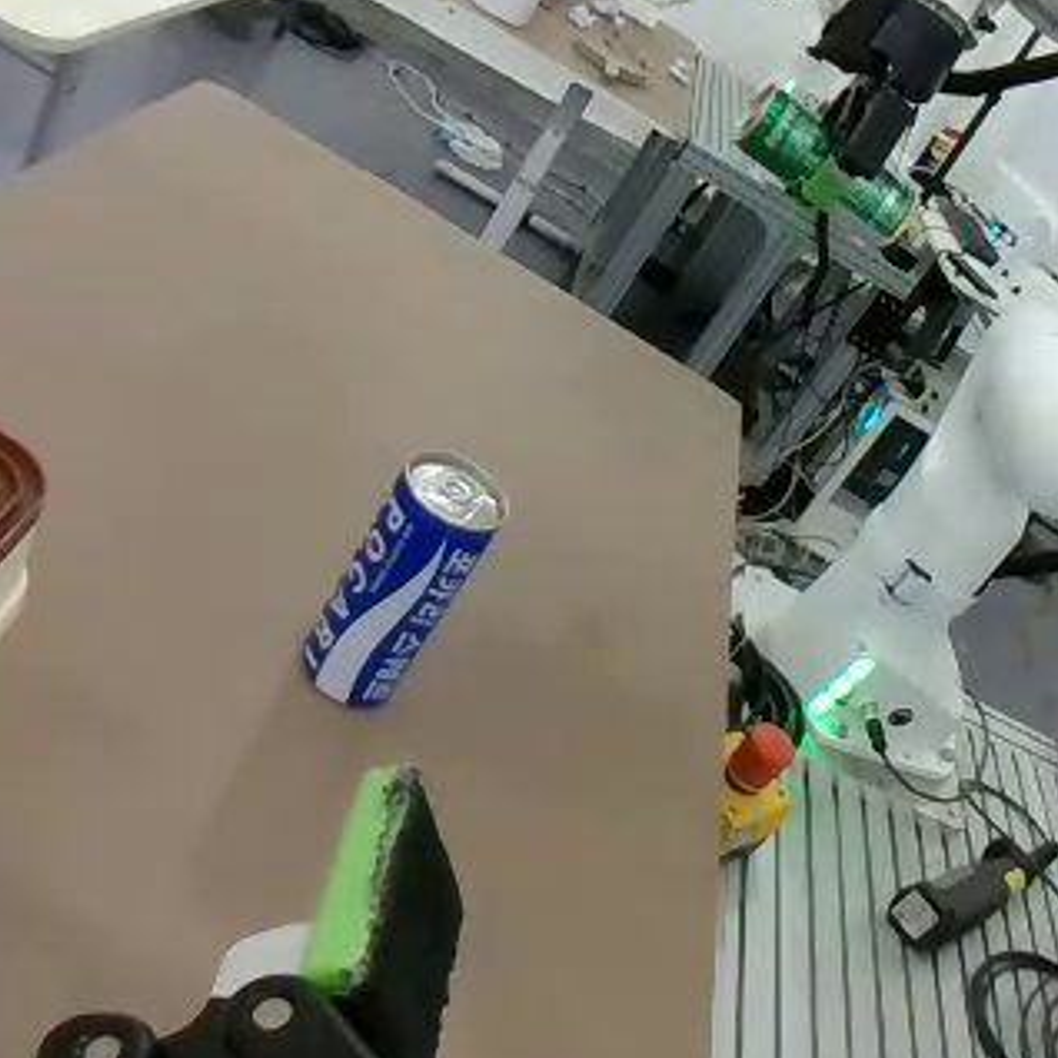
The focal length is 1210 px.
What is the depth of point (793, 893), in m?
0.83
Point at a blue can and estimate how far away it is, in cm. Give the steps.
Pixel: (400, 583)
Endpoints: (358, 557), (448, 607)
Span in the image = sqrt((448 - 358)^2 + (607 - 557)^2) = 103 px
Real span ≈ 4.7 cm
Distance from the camera = focal length * real span / span in the image = 1210 * 4.7 / 103 = 55.2 cm
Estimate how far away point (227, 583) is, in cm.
58.5
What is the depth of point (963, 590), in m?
0.97
